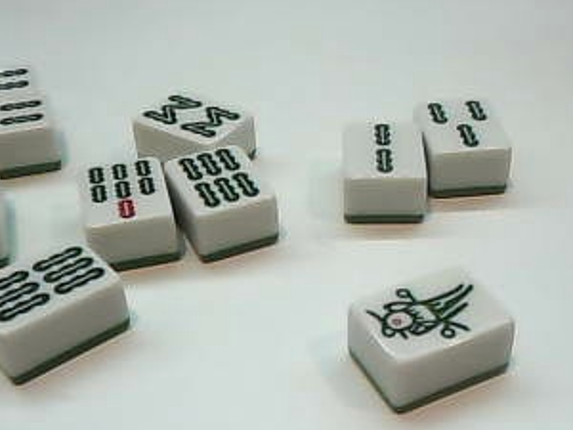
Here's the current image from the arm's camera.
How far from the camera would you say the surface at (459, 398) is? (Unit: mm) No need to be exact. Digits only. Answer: 265
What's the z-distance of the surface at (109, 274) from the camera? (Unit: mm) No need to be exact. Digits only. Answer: 288
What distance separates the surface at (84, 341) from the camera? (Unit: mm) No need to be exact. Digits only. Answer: 287
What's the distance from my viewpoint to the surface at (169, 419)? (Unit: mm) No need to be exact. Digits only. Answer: 263
